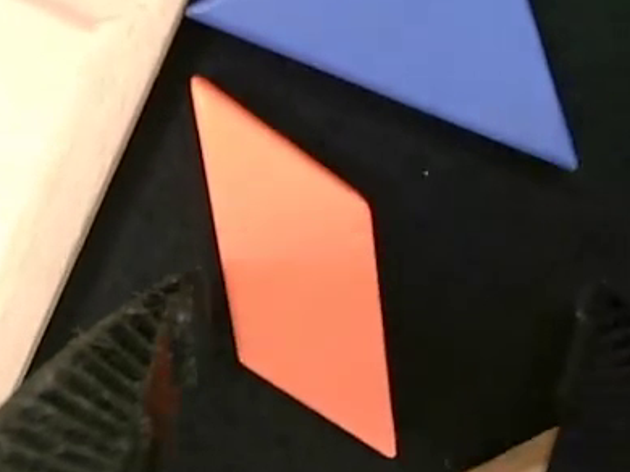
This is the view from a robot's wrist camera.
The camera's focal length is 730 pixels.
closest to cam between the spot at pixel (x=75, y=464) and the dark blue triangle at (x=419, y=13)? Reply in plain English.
I'd say the spot at pixel (x=75, y=464).

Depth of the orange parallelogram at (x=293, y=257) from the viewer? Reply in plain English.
Roughly 12.5 centimeters from the viewpoint.

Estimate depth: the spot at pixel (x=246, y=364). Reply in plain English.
About 13.2 centimeters.

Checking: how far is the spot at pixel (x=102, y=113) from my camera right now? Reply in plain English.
Close to 11.4 centimeters.

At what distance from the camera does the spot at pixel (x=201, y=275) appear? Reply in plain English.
Roughly 12.8 centimeters from the viewpoint.

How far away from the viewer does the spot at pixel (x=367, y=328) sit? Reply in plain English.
Approximately 13.1 centimeters.

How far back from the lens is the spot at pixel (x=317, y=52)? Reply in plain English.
I'd say 11.2 centimeters.

